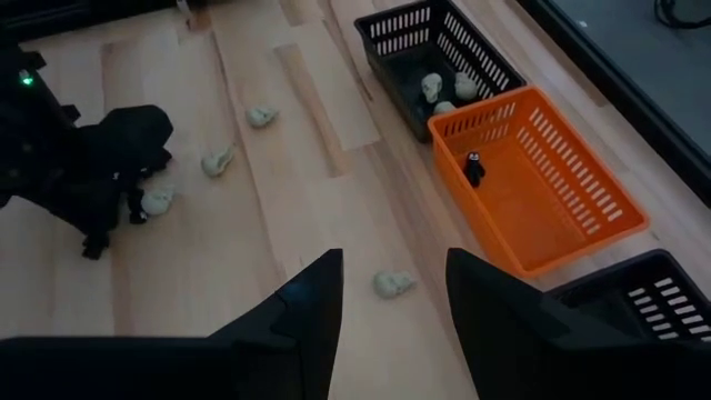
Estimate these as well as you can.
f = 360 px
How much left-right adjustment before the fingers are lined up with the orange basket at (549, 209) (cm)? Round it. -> right: 17
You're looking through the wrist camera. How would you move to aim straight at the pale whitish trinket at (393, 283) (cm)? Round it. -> right: 2, down: 11
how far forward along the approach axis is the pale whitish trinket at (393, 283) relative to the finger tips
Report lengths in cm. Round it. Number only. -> 15
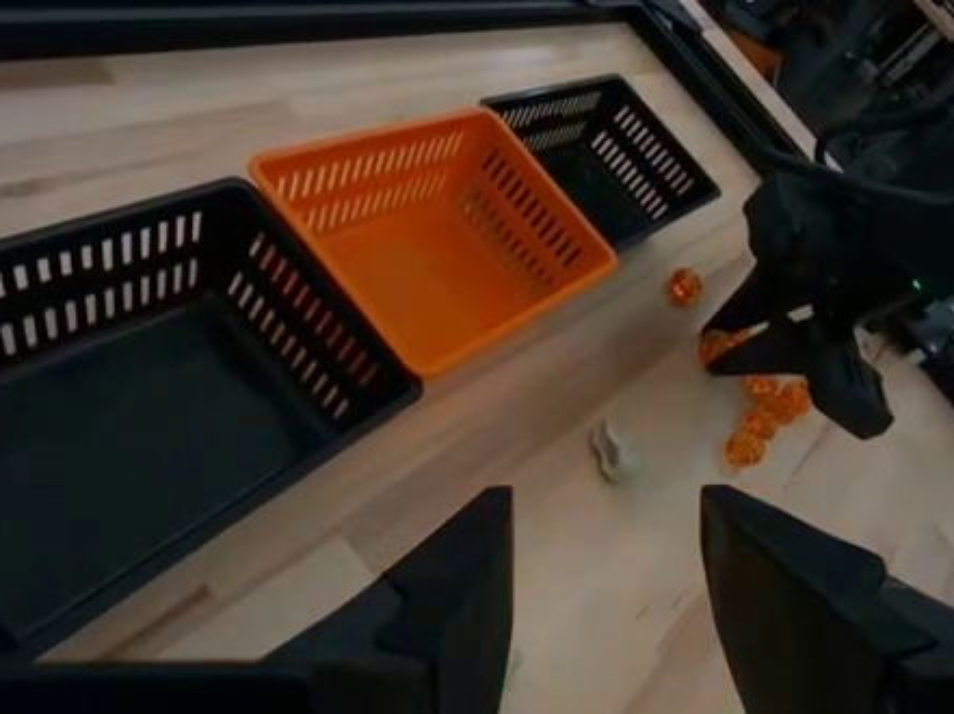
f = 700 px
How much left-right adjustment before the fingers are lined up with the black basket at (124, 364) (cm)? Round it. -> left: 18
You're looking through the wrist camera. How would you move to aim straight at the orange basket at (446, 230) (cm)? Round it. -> left: 7, up: 1
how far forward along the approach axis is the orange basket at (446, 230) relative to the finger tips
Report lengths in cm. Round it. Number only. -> 31
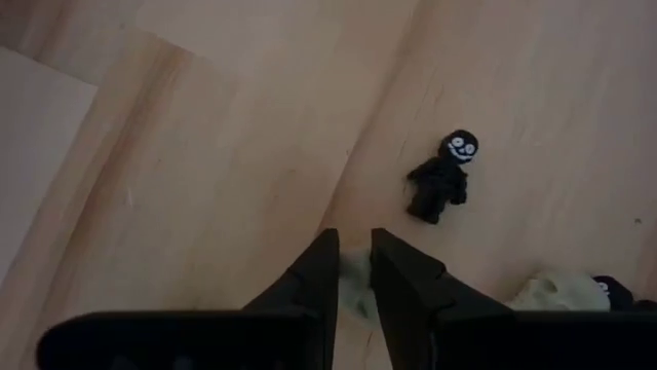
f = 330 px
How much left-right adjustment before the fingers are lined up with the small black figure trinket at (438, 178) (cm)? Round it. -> right: 3
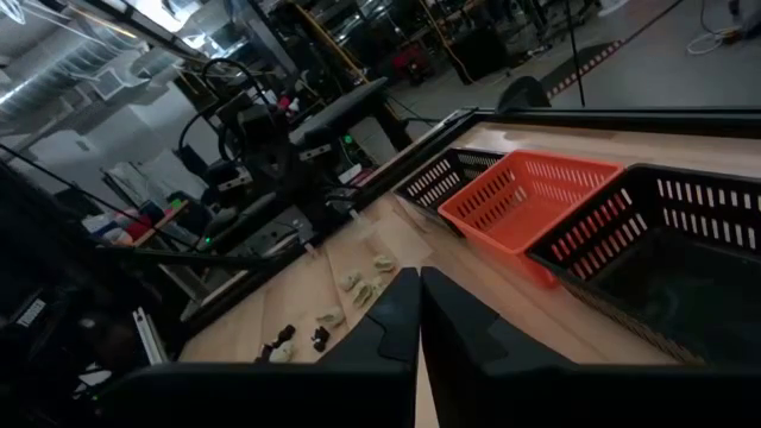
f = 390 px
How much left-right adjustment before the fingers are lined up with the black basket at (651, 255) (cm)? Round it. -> right: 18
